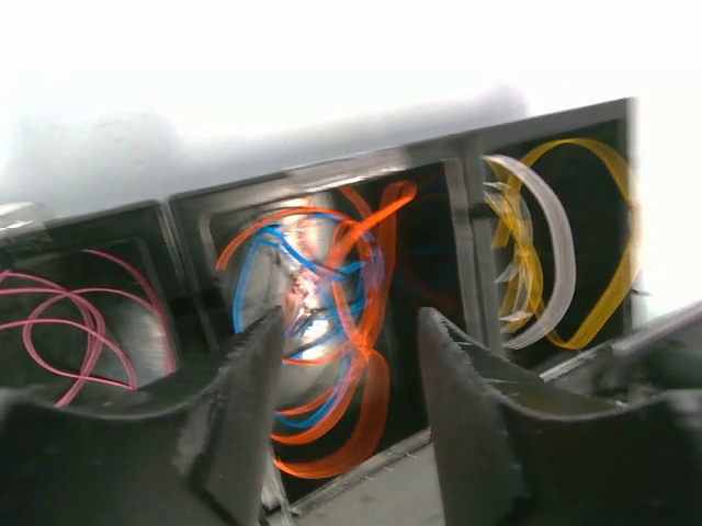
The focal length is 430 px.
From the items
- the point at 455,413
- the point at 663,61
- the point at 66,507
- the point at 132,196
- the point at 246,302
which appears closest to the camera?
the point at 66,507

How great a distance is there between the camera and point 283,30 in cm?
21.4

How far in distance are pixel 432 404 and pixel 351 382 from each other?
0.115 metres

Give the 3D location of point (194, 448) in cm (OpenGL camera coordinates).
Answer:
(-2.4, -2.8, -6.4)

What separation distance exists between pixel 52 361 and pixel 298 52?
18.7 cm

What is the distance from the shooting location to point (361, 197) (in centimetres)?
23.8

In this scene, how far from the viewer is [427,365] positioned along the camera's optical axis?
127 millimetres

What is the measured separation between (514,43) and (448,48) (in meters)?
0.058

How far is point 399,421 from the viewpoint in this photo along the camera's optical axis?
253 mm

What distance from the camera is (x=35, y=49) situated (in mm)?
170

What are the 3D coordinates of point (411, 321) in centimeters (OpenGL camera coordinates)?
(3.3, -3.2, -24.7)

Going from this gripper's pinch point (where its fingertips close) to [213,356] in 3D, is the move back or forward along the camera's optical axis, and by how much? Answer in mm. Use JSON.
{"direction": "back", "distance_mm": 50}

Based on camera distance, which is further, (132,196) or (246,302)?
(246,302)

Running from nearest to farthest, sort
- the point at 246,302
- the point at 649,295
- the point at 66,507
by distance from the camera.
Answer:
the point at 66,507, the point at 246,302, the point at 649,295

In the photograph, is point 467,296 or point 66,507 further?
point 467,296

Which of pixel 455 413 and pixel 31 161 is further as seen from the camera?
pixel 31 161

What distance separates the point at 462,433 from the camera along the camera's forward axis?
0.087m

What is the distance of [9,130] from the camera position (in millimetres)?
171

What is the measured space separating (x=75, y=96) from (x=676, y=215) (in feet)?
1.620

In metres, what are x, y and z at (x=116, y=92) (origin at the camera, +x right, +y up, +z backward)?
(-0.104, 0.076, -0.185)

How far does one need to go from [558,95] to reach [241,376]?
0.318 metres

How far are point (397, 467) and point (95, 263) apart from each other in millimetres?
228

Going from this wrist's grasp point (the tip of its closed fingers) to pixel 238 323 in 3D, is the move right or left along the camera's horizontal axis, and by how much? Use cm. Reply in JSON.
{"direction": "left", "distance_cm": 3.9}

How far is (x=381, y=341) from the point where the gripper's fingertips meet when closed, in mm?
114

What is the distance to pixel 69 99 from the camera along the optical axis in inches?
7.01

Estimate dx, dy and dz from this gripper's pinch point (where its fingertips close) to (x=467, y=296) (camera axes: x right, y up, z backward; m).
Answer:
(0.055, 0.004, -0.051)

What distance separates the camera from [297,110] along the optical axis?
22.4 centimetres
